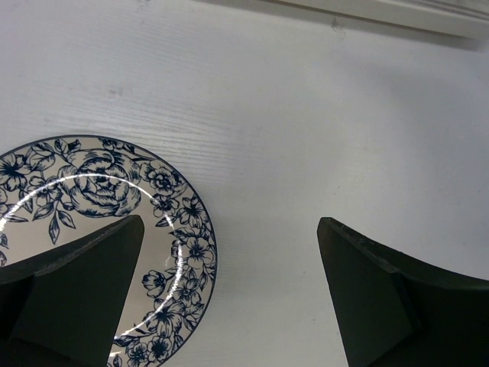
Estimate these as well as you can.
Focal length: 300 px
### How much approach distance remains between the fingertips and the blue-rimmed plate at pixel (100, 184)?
8.2 centimeters.

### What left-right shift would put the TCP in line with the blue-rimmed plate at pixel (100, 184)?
Left by 11.6 centimeters.

